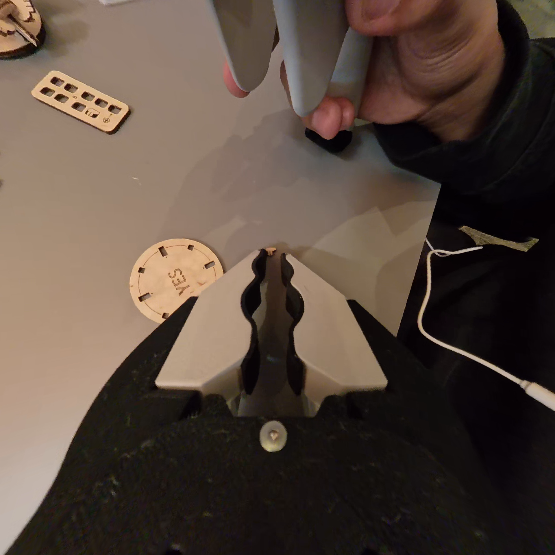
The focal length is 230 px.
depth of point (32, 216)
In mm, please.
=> approx. 135 millimetres
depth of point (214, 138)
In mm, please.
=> approx. 166 millimetres
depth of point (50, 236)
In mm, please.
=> approx. 134 millimetres
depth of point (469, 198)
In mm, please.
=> approx. 224 millimetres
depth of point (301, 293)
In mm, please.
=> approx. 98 millimetres
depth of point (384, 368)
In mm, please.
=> approx. 68 millimetres
